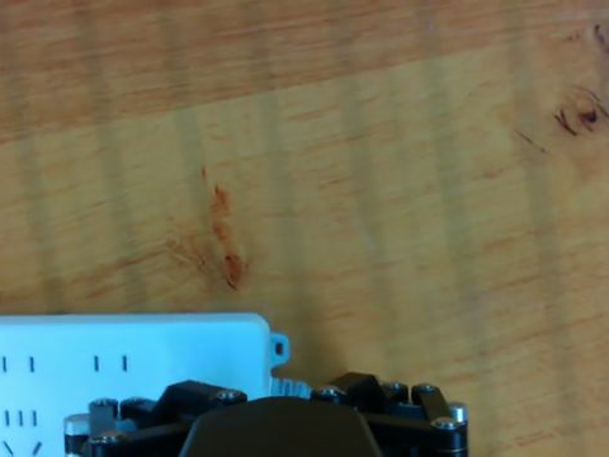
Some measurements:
Prompt: Tell me the distance between the surface at (392, 249) and the surface at (419, 159).
1) 2.1 cm
2) 4.5 cm
3) 9.8 cm
Response: 2

Prompt: So how far away from us is the surface at (38, 292) in this picture?
1) 53.9 cm
2) 28.3 cm
Response: 2

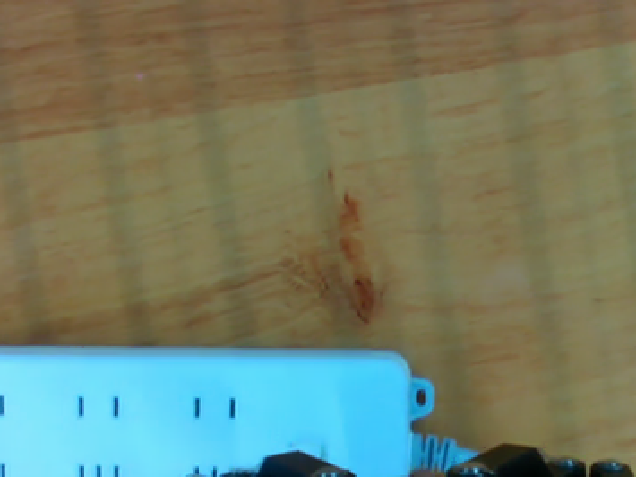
Prompt: Tell me the distance between the surface at (389, 287) and the surface at (334, 15).
1) 5.8 cm
2) 10.9 cm
Response: 2

Prompt: So how far away from us is the surface at (181, 415) in this picture?
1) 114.9 cm
2) 58.7 cm
3) 30.0 cm
Response: 3

